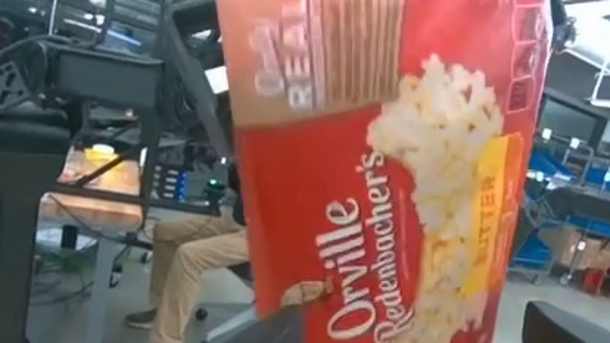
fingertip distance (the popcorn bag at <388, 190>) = 1.3 inches
